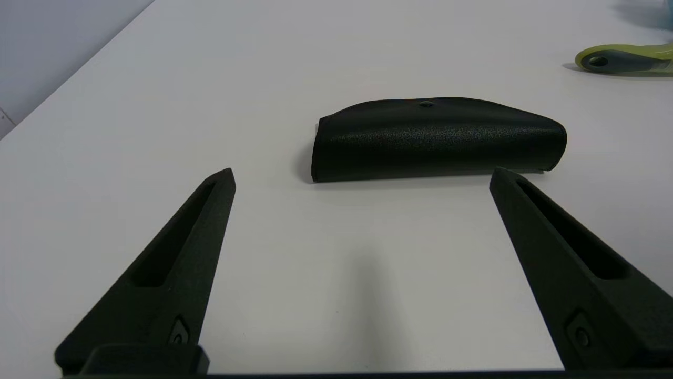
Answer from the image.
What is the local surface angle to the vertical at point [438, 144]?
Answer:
Around 42 degrees
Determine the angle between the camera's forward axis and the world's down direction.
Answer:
Around 44 degrees
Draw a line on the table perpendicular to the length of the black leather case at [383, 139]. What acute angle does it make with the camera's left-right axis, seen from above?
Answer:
Around 87 degrees
